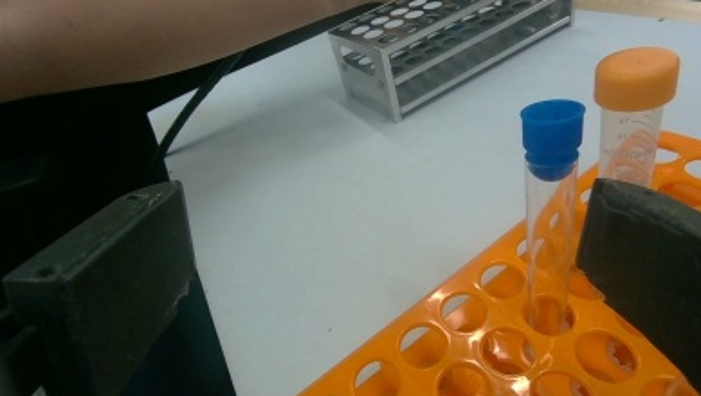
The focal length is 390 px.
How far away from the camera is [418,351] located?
0.587 ft

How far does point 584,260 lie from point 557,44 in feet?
1.304

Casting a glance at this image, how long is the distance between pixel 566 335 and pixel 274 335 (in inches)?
6.21

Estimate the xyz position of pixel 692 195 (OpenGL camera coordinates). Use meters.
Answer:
(0.155, 0.001, -0.174)

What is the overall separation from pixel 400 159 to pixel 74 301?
288 mm

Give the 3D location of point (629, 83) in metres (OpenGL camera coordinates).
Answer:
(0.081, 0.033, -0.111)

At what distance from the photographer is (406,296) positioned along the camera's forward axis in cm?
22.9

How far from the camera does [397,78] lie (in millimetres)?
347

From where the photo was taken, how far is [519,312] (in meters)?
0.152

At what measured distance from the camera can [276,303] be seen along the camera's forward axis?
25.2 centimetres

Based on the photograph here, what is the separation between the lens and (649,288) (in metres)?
0.071

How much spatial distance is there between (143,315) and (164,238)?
0.015 m

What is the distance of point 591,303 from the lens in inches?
5.78

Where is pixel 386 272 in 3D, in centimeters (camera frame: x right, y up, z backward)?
(2.3, -4.7, -24.5)

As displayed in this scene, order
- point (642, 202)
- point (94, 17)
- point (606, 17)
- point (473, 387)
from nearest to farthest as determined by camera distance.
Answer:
1. point (642, 202)
2. point (473, 387)
3. point (94, 17)
4. point (606, 17)

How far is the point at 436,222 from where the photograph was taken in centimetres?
26.6

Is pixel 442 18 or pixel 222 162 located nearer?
pixel 442 18

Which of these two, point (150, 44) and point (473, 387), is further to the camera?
point (150, 44)

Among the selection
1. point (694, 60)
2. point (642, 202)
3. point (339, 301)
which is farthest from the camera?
point (694, 60)

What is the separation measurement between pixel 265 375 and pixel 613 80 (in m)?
0.209

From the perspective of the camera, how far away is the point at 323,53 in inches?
22.01

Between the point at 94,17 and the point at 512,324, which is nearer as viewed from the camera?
the point at 512,324

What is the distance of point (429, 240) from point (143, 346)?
205 mm
